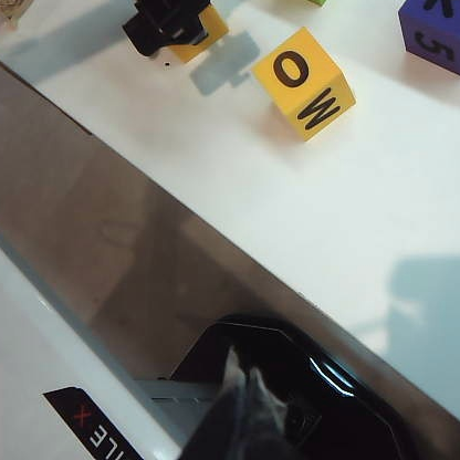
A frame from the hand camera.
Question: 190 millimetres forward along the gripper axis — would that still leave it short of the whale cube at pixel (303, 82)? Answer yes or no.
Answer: Yes

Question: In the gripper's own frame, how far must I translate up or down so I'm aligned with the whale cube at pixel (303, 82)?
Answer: 37 millimetres down

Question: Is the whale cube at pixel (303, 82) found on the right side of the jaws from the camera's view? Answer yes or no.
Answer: Yes

